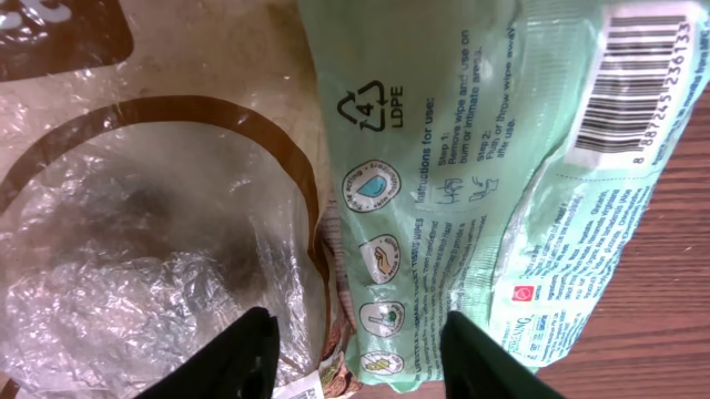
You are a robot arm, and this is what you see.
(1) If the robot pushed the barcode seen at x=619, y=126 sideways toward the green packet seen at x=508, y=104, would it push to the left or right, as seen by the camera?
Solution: Left.
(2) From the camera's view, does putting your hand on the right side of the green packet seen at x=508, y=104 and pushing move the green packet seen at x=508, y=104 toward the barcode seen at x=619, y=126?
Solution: No.
